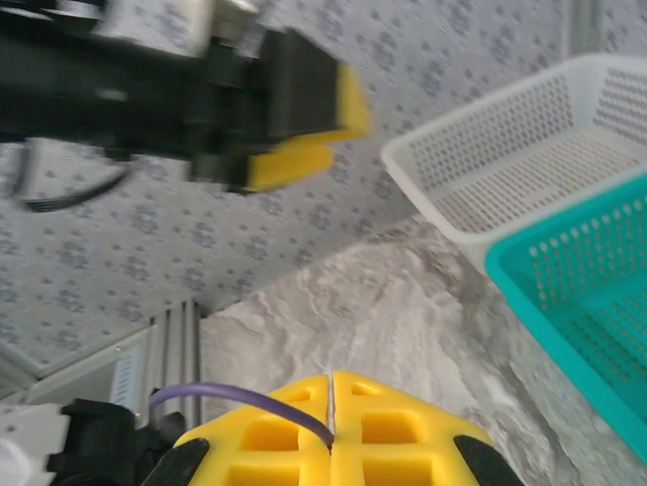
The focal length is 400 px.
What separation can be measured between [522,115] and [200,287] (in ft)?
1.874

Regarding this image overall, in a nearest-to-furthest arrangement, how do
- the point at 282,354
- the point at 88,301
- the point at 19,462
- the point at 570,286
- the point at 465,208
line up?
the point at 19,462 < the point at 570,286 < the point at 282,354 < the point at 465,208 < the point at 88,301

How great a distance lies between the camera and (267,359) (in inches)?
19.86

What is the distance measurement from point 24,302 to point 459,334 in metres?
0.616

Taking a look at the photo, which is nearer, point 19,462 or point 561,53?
point 19,462

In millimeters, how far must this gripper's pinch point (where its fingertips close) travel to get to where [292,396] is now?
16

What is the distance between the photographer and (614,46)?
56.2 cm

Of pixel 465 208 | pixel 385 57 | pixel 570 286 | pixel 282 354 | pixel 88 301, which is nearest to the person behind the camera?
pixel 570 286

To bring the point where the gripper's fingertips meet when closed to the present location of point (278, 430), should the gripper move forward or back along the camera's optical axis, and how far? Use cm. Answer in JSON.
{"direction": "back", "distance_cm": 2.1}

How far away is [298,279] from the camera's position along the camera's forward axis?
1.953 ft

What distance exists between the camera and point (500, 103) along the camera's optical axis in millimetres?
575

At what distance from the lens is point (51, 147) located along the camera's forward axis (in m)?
0.475

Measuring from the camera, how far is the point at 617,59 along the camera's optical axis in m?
0.526

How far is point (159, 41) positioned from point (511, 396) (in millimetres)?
526

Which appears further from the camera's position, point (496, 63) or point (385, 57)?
point (496, 63)

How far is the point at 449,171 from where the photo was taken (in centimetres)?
60.6

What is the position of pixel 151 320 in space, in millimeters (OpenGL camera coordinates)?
(-291, -129, -658)

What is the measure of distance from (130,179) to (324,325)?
324 millimetres

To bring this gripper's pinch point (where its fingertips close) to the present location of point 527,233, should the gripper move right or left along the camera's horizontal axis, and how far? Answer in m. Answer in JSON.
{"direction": "right", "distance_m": 0.187}

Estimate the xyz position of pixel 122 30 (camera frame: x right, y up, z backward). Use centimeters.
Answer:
(-22.2, 23.3, -42.9)

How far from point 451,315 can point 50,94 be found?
415mm

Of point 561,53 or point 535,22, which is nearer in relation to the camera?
point 535,22

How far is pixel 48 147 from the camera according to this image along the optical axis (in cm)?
47.5

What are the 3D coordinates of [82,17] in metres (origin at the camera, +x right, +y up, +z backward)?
(-0.112, 0.105, -0.181)

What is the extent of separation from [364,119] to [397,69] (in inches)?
15.20

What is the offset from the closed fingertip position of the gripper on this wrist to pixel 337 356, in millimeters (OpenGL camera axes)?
(14, -99, -376)

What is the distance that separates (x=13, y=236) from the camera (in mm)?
527
